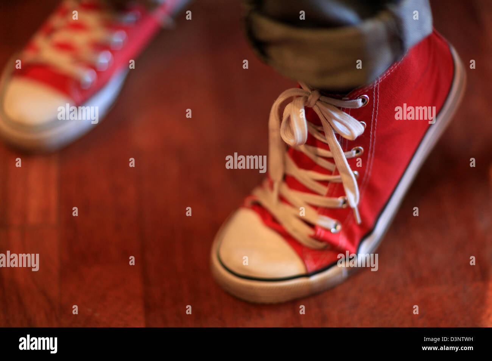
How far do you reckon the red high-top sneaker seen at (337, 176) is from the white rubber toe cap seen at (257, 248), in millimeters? Best guess: 86 millimeters.
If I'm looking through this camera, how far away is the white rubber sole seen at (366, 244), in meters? About 0.589 meters from the camera.
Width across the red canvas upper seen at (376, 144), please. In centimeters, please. About 8.6 centimeters.
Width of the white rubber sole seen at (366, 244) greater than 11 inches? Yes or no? no
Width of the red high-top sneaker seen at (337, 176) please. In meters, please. Around 0.120 meters across.
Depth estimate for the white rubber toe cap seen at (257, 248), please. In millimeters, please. About 579 millimeters from the camera.
